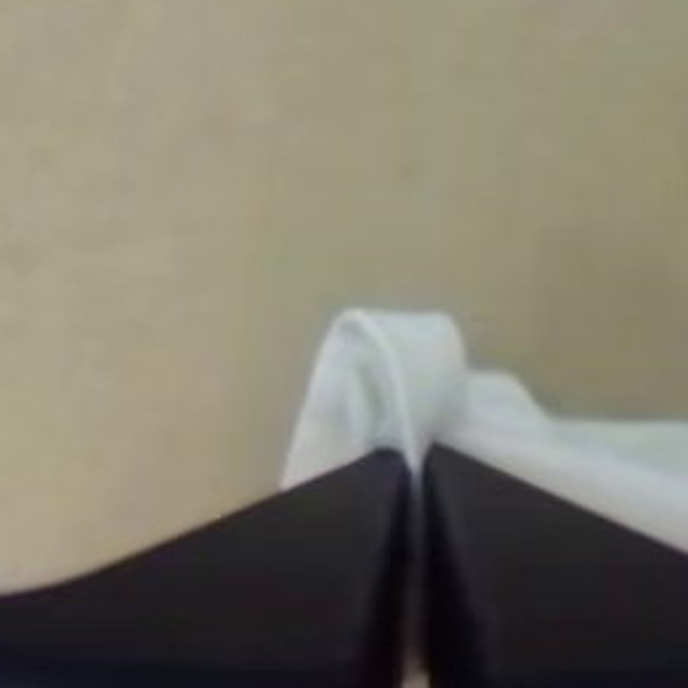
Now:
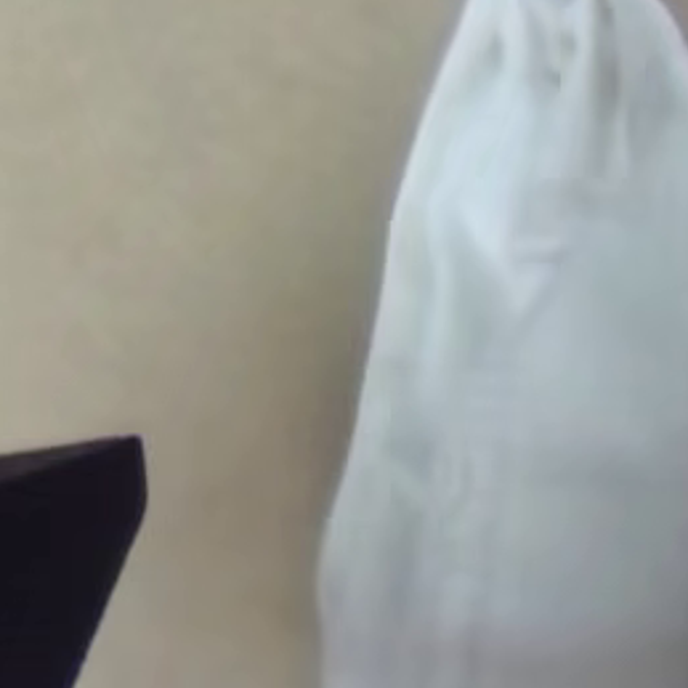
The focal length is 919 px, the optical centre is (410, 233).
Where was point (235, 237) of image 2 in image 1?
[245, 345]
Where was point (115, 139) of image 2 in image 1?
[159, 264]
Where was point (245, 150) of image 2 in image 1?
[257, 282]
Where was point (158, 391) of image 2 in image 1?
[180, 452]
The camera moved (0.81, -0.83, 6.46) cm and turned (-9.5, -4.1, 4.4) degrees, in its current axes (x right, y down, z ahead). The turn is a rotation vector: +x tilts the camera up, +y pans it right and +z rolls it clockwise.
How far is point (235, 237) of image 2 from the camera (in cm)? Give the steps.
Same point in image 1: (245, 345)
Lens distortion: small
With the camera's turn undone = (245, 345) rotated by (9.5, 4.1, -4.4) degrees = (316, 201)
Disparity in x = 316 - 235 = 81 px
Pixels from centre = 316 - 410 = -94 px
Depth = (focal length · move right - pixels from centre · move ahead) / disparity = (919 · 0.81 - (-94) · 6.46) / 81 = (744.39 - (-607.24)) / 81 = 1351.63 / 81 = 16.7 cm
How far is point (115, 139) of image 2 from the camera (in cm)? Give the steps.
Same point in image 1: (159, 264)
Lens distortion: too large to triangulate
Depth ≈ 17.2 cm
